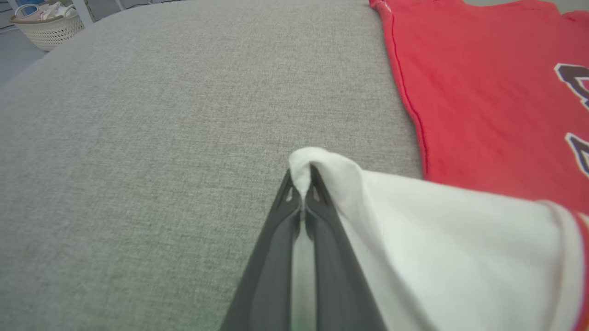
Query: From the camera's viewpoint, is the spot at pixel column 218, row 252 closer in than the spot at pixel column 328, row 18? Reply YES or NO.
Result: YES
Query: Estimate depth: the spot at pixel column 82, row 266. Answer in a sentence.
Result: The distance between the camera and the spot at pixel column 82, row 266 comes out to 9.5 centimeters.
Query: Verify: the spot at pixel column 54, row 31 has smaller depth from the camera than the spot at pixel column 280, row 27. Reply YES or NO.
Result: NO
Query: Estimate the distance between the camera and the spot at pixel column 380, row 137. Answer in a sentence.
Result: The camera is separated from the spot at pixel column 380, row 137 by 12.7 centimeters.
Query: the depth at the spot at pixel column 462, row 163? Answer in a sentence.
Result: From the lens, the spot at pixel column 462, row 163 is about 11.5 centimeters away.
